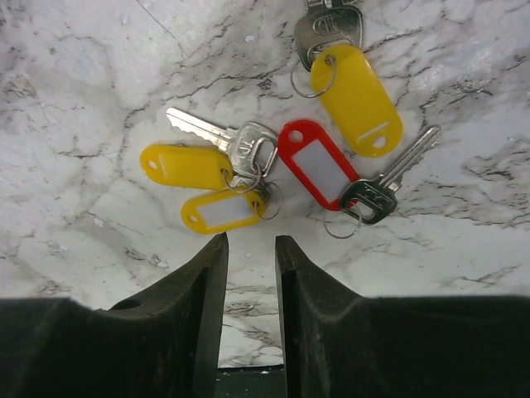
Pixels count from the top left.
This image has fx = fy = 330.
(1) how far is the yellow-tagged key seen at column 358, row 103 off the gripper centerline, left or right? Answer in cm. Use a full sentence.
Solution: Measured left/right from the fingertips, the yellow-tagged key seen at column 358, row 103 sits 4.3 cm to the right.
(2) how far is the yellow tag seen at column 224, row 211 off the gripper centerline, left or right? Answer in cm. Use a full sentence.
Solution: Measured left/right from the fingertips, the yellow tag seen at column 224, row 211 sits 1.5 cm to the left.
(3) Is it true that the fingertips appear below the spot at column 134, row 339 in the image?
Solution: No.
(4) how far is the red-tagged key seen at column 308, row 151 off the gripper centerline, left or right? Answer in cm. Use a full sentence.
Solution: Measured left/right from the fingertips, the red-tagged key seen at column 308, row 151 sits 2.5 cm to the right.
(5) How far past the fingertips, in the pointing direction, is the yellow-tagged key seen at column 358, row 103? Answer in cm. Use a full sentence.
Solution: The fingertips would draw level with the yellow-tagged key seen at column 358, row 103 after a forward move of 2.8 cm.
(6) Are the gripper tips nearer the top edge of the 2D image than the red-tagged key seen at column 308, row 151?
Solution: No.
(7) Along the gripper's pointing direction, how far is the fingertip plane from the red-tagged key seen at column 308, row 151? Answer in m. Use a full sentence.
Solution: In the pointing direction, the distance still to close between the jaws and the red-tagged key seen at column 308, row 151 is 0.025 m.
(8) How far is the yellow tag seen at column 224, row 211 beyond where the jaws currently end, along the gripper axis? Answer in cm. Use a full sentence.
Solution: The approach-axis offset between the TCP and the yellow tag seen at column 224, row 211 is 2.2 cm.
